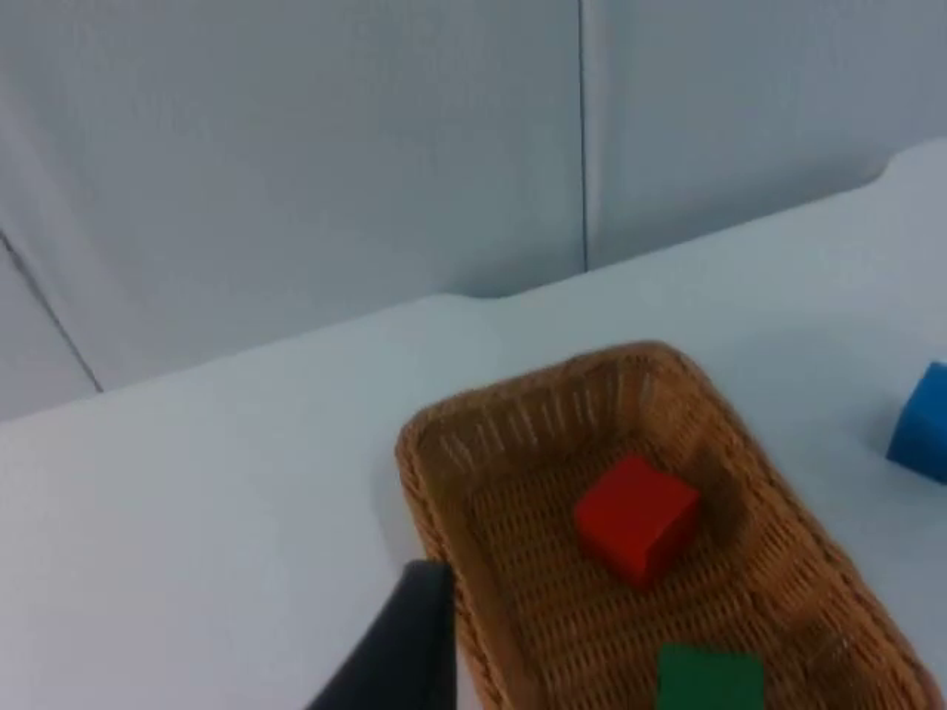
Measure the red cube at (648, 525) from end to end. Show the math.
Actual size ≈ 6.2 cm
Opposite edges: (595, 483), (680, 551)
Size in pixels = √((680 − 595)² + (551 − 483)²) = 109 px
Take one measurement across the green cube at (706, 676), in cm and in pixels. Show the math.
Actual size ≈ 4.7 cm
Opposite edges: (659, 676), (762, 676)
Size in pixels = 762 − 659 = 103 px
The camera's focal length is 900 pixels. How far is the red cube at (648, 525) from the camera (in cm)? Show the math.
Depth = focal length × actual size / size in pixels = 900 × 6.2 / 109 = 51.2 cm
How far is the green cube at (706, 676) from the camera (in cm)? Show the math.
Depth = focal length × actual size / size in pixels = 900 × 4.7 / 103 = 41.1 cm
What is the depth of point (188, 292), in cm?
65.0
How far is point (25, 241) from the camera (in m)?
0.58
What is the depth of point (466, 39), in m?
0.58
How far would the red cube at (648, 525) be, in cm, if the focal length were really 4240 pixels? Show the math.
Depth = focal length × actual size / size in pixels = 4240 × 6.2 / 109 = 241.2 cm
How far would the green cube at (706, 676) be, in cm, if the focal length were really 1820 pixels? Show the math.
Depth = focal length × actual size / size in pixels = 1820 × 4.7 / 103 = 83.0 cm
